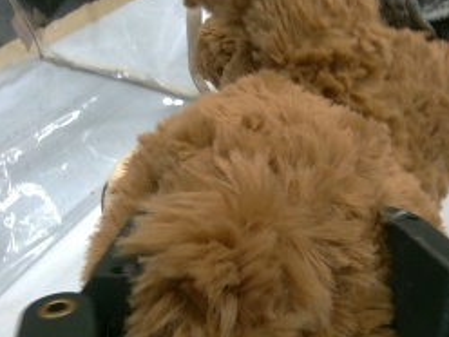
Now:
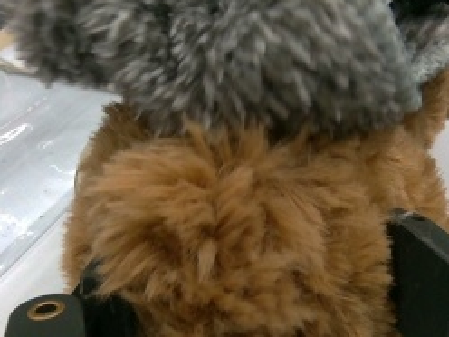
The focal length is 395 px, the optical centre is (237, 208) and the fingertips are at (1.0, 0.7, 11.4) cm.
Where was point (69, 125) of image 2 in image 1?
[114, 115]
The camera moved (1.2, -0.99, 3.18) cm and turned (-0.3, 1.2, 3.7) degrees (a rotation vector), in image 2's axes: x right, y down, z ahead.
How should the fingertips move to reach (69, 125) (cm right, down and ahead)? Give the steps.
In image 1: (114, 115)
Lens distortion: small
Corrected for the turn = (114, 115) rotated by (0.3, -1.2, -3.7) degrees = (99, 121)
Shift in x = 99 − 69 = 30 px
Pixels from centre = 99 − 237 = -138 px
Depth = (focal length × move right − pixels from centre × move ahead) / shift = (395 × 1.2 − (-138) × 3.18) / 30 = (474 − (-438.84)) / 30 = 912.84 / 30 = 30.4 cm
Right of the camera = (x − centre x) × depth / focal length = (69 − 237) × 30.4 / 395 = -12.9 cm
Down from the camera = (y − centre y) × depth / focal length = (125 − 208) × 30.4 / 395 = -6.4 cm
Offset = (right, down, depth) − fingertips = (-12.9, -6.4, 30.4) − (1.0, 0.7, 11.4) = (-13.9, -7.1, 19.0) cm
Between the fingers? no
